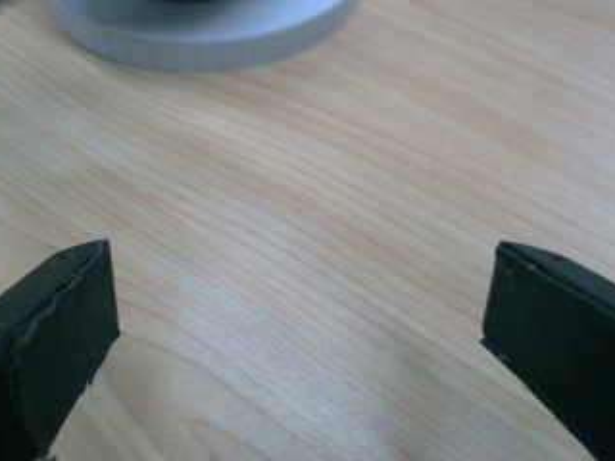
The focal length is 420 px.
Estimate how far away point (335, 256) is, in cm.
13.7
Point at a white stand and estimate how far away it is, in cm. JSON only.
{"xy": [193, 35], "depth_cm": 17.7}
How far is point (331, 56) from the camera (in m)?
0.192
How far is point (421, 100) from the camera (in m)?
0.178
